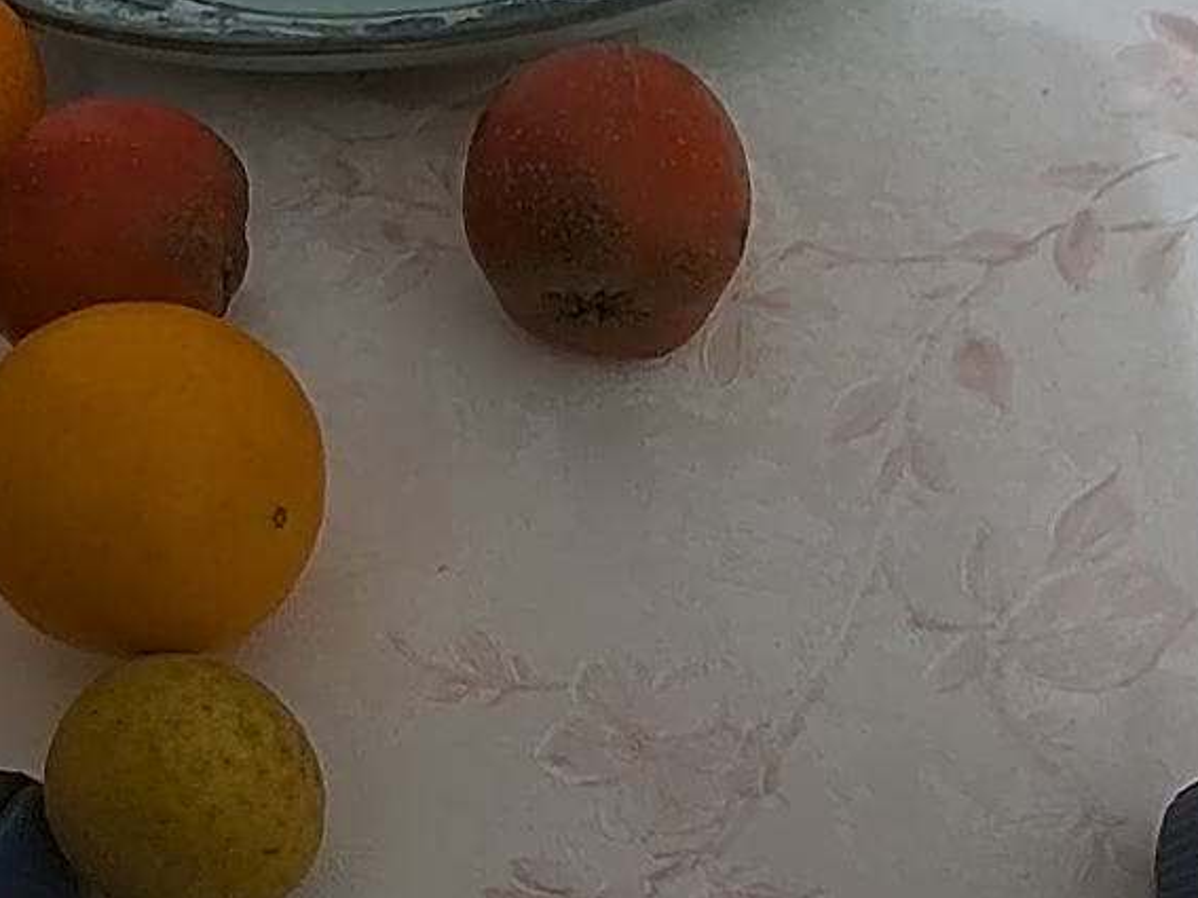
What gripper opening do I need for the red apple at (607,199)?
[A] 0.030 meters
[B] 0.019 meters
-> A
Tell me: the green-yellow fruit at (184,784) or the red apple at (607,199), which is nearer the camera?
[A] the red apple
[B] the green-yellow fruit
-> B
